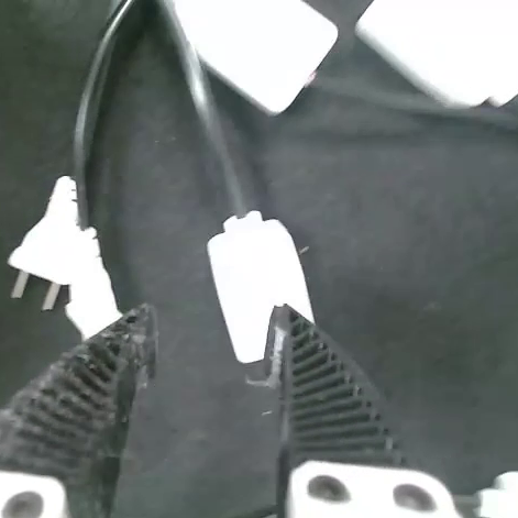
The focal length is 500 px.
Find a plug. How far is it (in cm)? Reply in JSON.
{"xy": [256, 266], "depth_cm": 18.4}
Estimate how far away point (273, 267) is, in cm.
18.3
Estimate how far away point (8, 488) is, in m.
0.07
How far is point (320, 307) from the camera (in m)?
0.21
